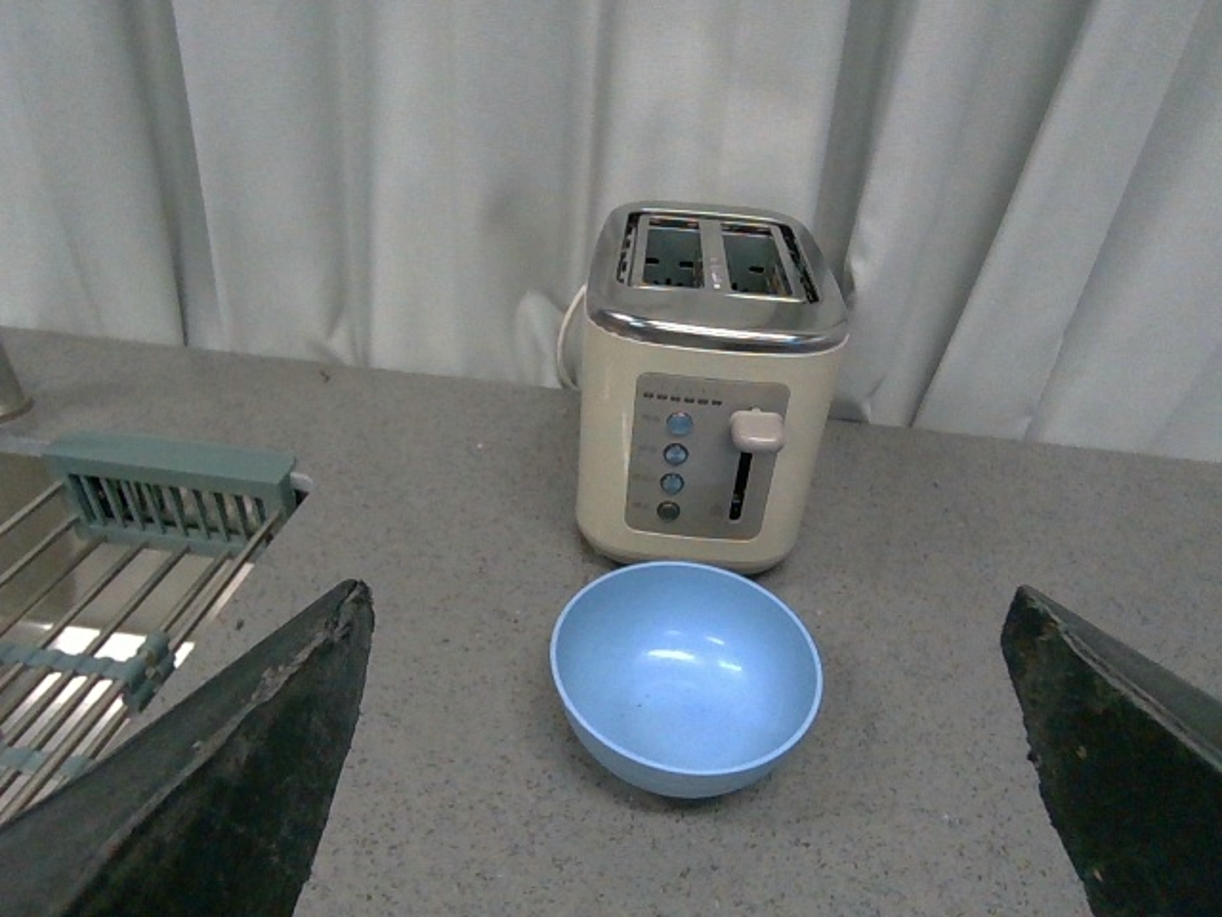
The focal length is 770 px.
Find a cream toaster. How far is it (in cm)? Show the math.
Location: (715, 323)
Endpoints: (582, 375), (831, 398)
Size in the image = √((831 - 582)² + (398 - 375)²) = 250 px
Actual size ≈ 14.2 cm
Distance from the camera = focal length × actual size / size in the image = 770 × 14.2 / 250 = 43.7 cm
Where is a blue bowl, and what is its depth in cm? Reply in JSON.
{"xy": [684, 669], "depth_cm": 43.2}
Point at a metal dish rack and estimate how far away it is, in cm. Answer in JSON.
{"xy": [146, 530], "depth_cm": 60.0}
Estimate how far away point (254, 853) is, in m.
0.074
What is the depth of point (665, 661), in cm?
43.4
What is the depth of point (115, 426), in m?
0.621
